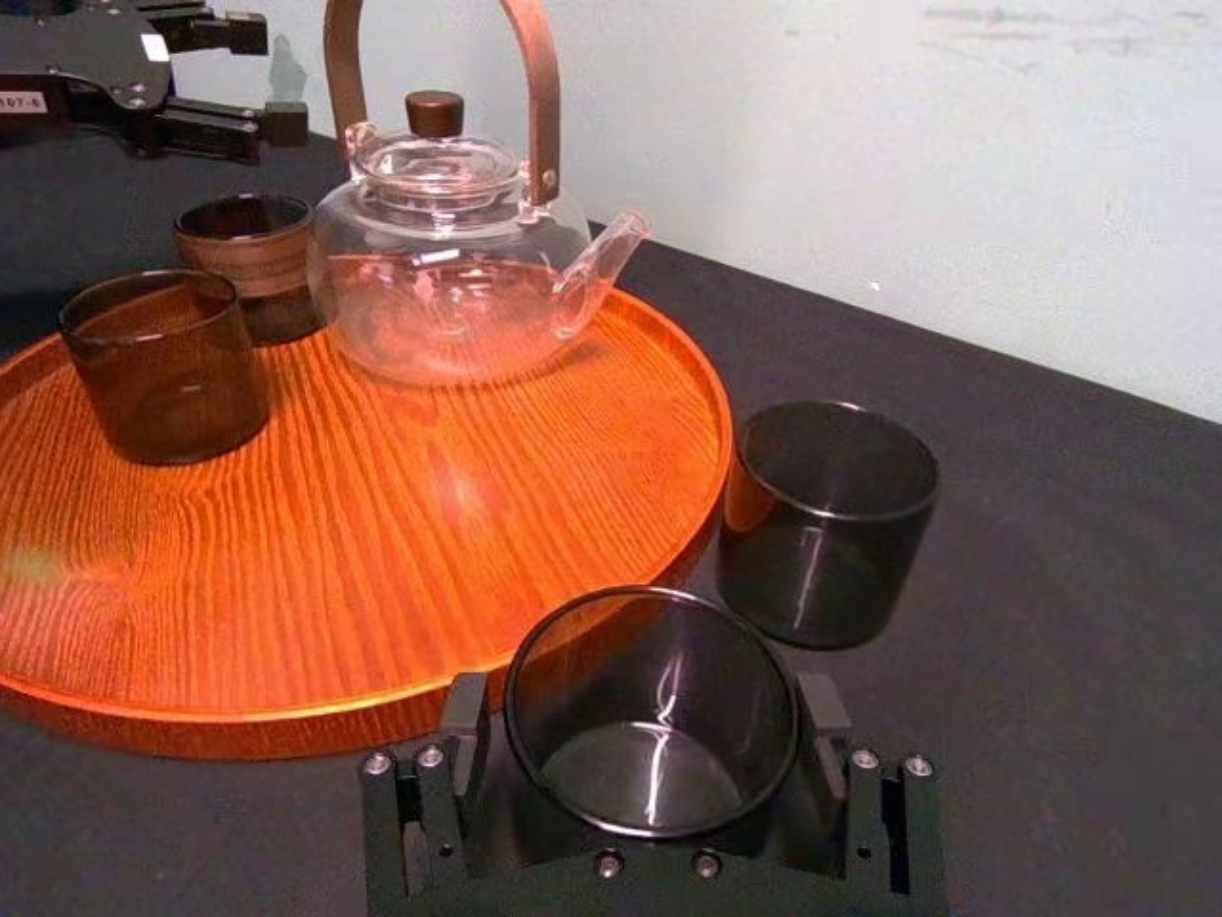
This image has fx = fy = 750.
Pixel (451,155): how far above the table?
101 millimetres
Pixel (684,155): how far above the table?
61 millimetres
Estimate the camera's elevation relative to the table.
197 millimetres
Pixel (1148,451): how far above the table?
0 millimetres
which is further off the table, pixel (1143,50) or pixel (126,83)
Pixel (1143,50)
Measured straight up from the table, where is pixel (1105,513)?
0 millimetres
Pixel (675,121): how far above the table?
80 millimetres
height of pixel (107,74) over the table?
132 millimetres
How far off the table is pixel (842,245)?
29 millimetres
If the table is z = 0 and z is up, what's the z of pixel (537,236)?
74 millimetres
